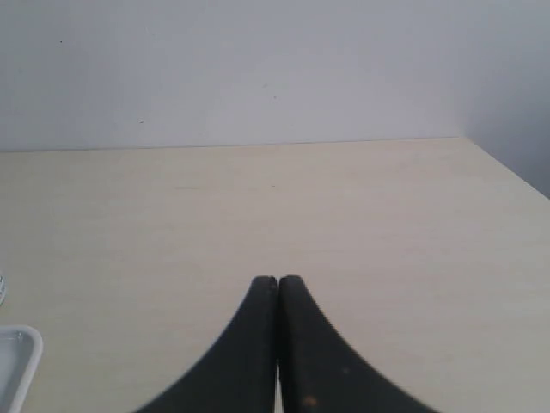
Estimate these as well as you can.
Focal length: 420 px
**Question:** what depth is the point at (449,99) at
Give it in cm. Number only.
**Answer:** 67.2

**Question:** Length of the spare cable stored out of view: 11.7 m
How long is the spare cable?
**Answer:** 11.7 m

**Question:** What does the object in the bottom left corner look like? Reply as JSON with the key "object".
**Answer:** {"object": "pale tray with a rounded corner"}

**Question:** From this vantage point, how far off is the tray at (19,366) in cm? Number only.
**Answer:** 31.9

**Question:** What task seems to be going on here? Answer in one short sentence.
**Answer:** The gripper is held over a mostly empty surface and isn't clearly handling anything yet.

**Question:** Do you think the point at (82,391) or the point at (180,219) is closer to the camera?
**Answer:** point at (82,391)

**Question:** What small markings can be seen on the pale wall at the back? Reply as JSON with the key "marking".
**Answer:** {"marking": "a few small dark specks"}

